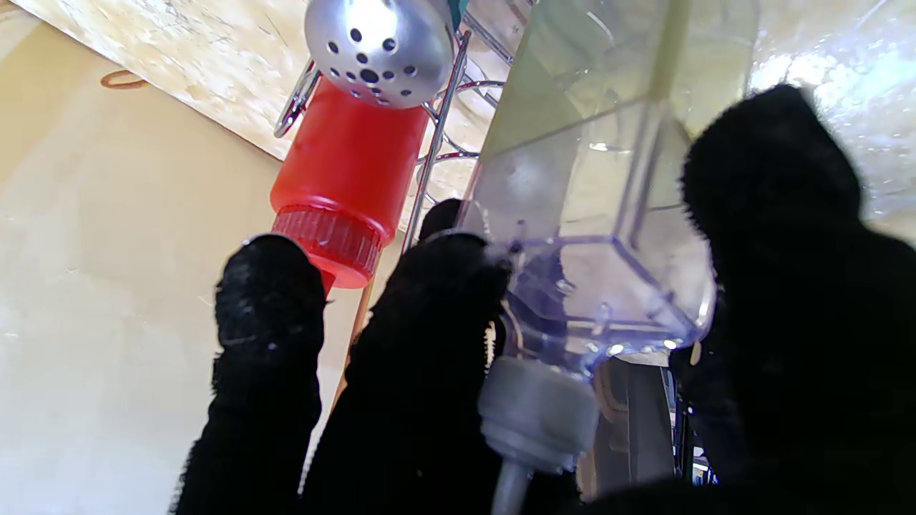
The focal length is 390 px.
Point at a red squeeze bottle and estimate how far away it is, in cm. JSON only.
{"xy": [338, 194], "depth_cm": 12.7}
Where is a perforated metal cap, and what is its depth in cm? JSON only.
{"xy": [380, 40], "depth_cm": 9.2}
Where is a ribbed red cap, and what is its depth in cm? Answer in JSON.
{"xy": [338, 242], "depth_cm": 12.4}
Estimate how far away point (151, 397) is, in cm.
27.4
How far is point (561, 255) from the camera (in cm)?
8.4
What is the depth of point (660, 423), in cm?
83.8
